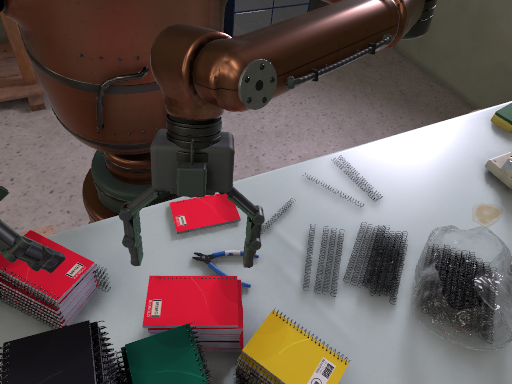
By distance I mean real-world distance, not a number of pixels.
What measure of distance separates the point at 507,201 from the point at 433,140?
230mm

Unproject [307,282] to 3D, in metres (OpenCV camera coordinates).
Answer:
(0.093, 0.163, 0.736)

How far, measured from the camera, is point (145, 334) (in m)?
0.646

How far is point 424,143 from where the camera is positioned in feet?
3.434

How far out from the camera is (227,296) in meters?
0.582

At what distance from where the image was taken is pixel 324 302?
71.3 centimetres

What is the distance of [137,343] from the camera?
470mm

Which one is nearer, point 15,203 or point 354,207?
point 354,207

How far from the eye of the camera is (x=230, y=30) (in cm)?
289.1

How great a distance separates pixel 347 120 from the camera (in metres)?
2.367

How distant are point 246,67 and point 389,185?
654mm

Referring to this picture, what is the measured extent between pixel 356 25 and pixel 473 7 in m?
2.463

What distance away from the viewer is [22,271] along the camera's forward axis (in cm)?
60.1

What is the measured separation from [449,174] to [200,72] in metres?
0.783

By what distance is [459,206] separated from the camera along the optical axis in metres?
0.905

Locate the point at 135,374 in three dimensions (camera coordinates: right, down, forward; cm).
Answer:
(-13.2, 19.9, 44.7)

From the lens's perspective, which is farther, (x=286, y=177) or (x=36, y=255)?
(x=286, y=177)

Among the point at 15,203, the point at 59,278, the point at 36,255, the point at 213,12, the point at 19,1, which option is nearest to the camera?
the point at 36,255

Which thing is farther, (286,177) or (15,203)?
(15,203)

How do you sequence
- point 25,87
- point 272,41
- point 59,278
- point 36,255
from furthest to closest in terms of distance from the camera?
1. point 25,87
2. point 59,278
3. point 36,255
4. point 272,41

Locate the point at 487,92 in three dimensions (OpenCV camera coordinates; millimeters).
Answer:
(1403, -603, 2482)

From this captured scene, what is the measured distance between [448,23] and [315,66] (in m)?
2.627

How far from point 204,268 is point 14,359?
0.384m
